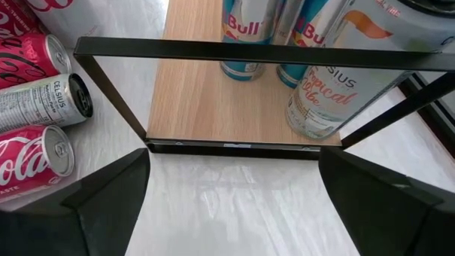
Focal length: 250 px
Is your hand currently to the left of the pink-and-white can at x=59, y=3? No
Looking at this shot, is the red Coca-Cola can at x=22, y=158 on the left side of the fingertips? Yes
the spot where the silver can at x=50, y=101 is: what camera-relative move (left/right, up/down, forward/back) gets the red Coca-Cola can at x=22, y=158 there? Right 0 mm; up 54 mm; forward 37 mm
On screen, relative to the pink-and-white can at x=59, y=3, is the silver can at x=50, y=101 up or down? Down
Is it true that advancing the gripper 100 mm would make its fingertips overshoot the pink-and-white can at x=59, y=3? No
